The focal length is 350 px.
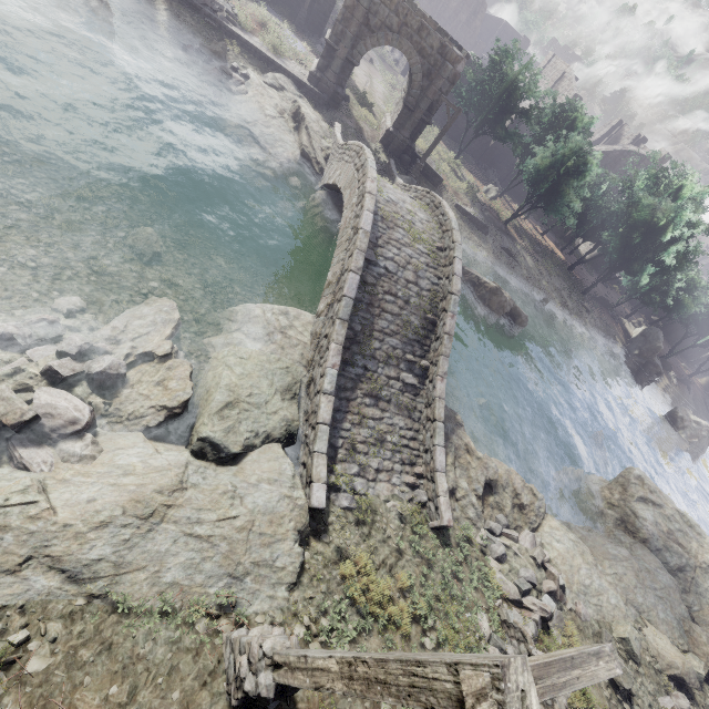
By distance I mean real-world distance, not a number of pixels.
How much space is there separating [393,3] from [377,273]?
18.0 m

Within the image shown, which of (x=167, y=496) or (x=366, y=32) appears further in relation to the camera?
(x=366, y=32)

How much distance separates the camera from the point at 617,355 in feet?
127

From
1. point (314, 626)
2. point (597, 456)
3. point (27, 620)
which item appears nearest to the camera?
point (27, 620)

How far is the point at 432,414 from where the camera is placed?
1079 cm

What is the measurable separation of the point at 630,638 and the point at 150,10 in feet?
103

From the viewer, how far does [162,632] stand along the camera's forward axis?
513cm

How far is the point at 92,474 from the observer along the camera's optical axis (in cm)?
603

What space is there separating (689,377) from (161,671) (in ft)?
231

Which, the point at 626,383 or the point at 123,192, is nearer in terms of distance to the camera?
the point at 123,192

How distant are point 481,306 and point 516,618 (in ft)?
53.7

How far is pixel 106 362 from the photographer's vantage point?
739 centimetres

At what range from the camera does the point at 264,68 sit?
20.0m

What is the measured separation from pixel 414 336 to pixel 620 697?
1062cm

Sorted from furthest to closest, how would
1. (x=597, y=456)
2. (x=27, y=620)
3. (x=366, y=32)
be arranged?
(x=597, y=456)
(x=366, y=32)
(x=27, y=620)

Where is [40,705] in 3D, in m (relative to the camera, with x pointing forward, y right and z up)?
(3.99, -3.54, -3.95)

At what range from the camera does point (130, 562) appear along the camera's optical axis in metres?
5.50

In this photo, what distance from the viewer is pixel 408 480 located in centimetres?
991

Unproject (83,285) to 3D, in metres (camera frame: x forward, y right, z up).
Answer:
(9.01, -6.88, 1.76)

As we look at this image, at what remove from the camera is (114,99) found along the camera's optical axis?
14.4 m

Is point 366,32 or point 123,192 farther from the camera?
point 366,32

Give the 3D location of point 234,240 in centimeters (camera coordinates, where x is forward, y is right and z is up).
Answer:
(1376, -466, 441)

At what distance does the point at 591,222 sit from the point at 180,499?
157 ft
